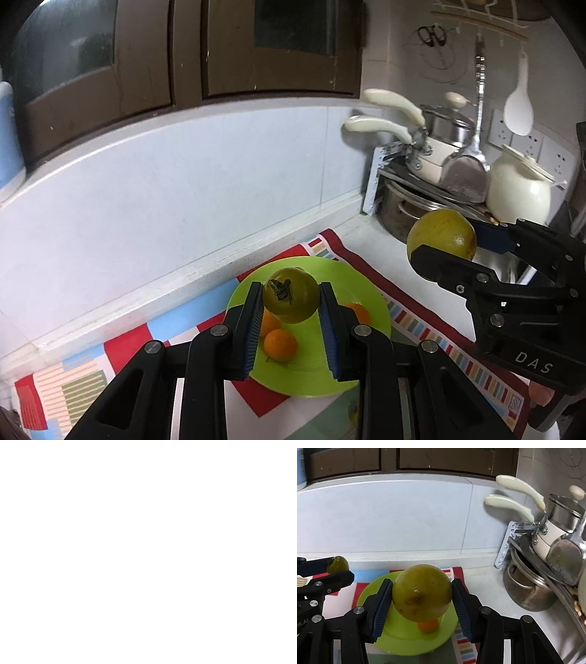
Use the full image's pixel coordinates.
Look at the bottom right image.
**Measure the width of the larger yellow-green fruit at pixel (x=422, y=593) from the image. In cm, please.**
4.3 cm

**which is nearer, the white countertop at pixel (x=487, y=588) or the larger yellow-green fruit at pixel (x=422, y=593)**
the larger yellow-green fruit

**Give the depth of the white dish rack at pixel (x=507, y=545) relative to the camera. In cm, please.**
37.1 cm

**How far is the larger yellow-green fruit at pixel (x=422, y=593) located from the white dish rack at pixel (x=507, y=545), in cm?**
36.7 cm

